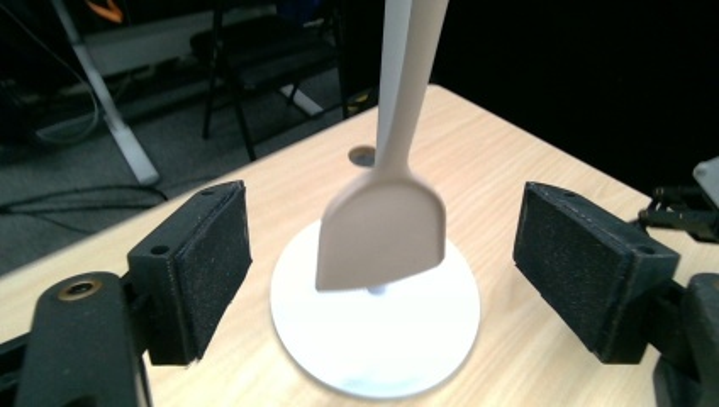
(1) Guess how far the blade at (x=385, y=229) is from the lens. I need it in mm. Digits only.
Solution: 252
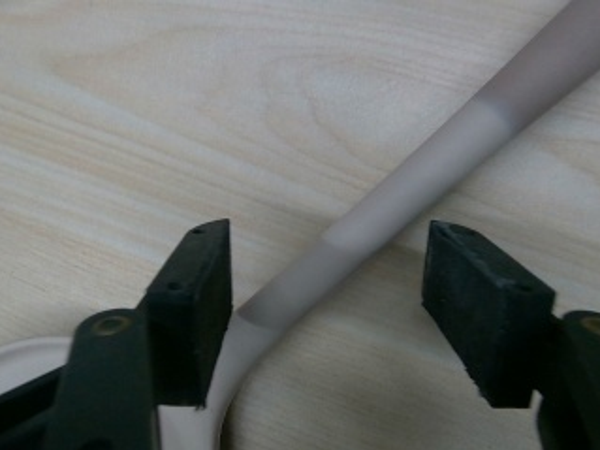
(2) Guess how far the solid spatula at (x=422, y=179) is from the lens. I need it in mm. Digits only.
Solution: 101
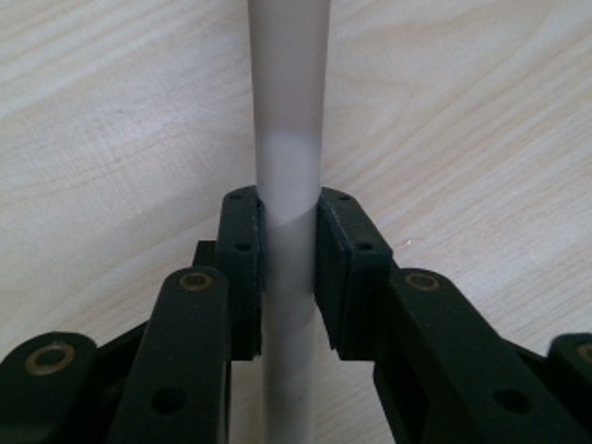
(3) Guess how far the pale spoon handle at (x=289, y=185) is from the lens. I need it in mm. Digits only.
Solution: 91
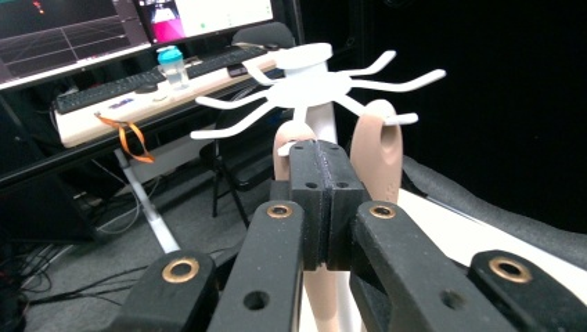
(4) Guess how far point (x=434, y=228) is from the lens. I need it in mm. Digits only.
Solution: 588
